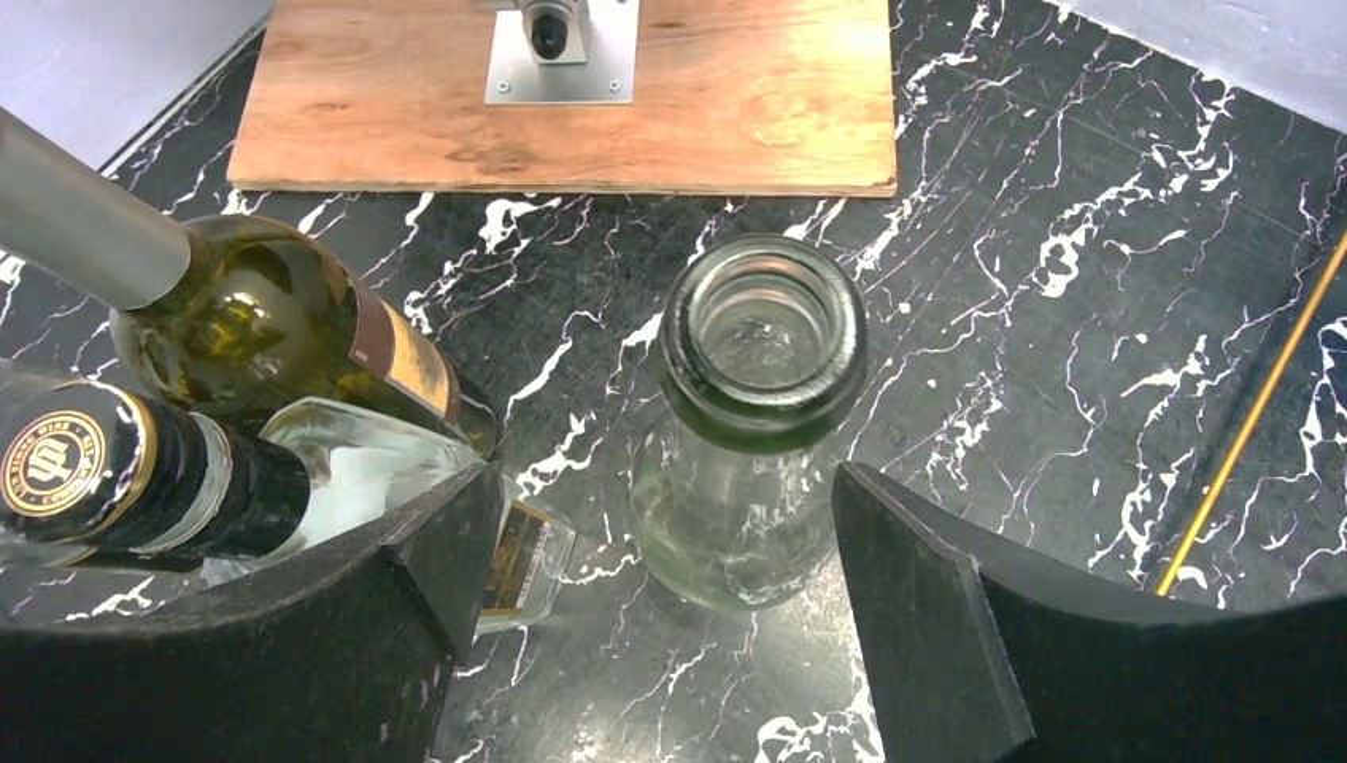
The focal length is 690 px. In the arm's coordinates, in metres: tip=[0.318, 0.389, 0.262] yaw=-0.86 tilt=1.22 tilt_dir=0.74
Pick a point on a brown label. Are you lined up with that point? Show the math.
Brown label: at (517, 560)
Spot straight below the gripper: (680, 515)
Error right in the picture ≈ -0.072 m
Error up in the picture ≈ -0.003 m
Picture right, in the arm's axes = (cos(yaw), sin(yaw)) = (cos(-0.86), sin(-0.86)) = (0.652, -0.758)
Picture up, in the arm's axes = (-sin(yaw), cos(yaw)) = (0.758, 0.652)
Move = error right × picture right + error up × picture up = -0.072 × (0.652, -0.758) + (-0.003) × (0.758, 0.652) = (-0.049, 0.053) m
Goal = tip + move = (0.318, 0.389) + (-0.049, 0.053) = (0.269, 0.442) m
Distance to move = √((-0.049)² + 0.053²) = 0.072 m
Lined up (within 0.02 m)? 0.072 ≥ 0.02, so no
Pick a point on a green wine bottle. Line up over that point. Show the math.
Green wine bottle: at (254, 329)
Spot straight below the gripper: (680, 515)
Error right in the picture ≈ -0.128 m
Error up in the picture ≈ 0.056 m
Picture right, in the arm's axes = (cos(yaw), sin(yaw)) = (cos(-0.86), sin(-0.86)) = (0.652, -0.758)
Picture up, in the arm's axes = (-sin(yaw), cos(yaw)) = (0.758, 0.652)
Move = error right × picture right + error up × picture up = -0.128 × (0.652, -0.758) + 0.056 × (0.758, 0.652) = (-0.041, 0.134) m
Goal = tip + move = (0.318, 0.389) + (-0.041, 0.134) = (0.277, 0.523) m
Distance to move = √((-0.041)² + 0.134²) = 0.140 m
Already lined up (within 0.02 m)? 0.140 ≥ 0.02, so no
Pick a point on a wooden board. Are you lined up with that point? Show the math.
Wooden board: at (755, 118)
Spot straight below the gripper: (680, 515)
Error right in the picture ≈ 0.043 m
Error up in the picture ≈ 0.281 m
Picture right, in the arm's axes = (cos(yaw), sin(yaw)) = (cos(-0.86), sin(-0.86)) = (0.652, -0.758)
Picture up, in the arm's axes = (-sin(yaw), cos(yaw)) = (0.758, 0.652)
Move = error right × picture right + error up × picture up = 0.043 × (0.652, -0.758) + 0.281 × (0.758, 0.652) = (0.241, 0.151) m
Goal = tip + move = (0.318, 0.389) + (0.241, 0.151) = (0.559, 0.540) m
Distance to move = √(0.241² + 0.151²) = 0.284 m
Lined up (within 0.02 m)? 0.284 ≥ 0.02, so no
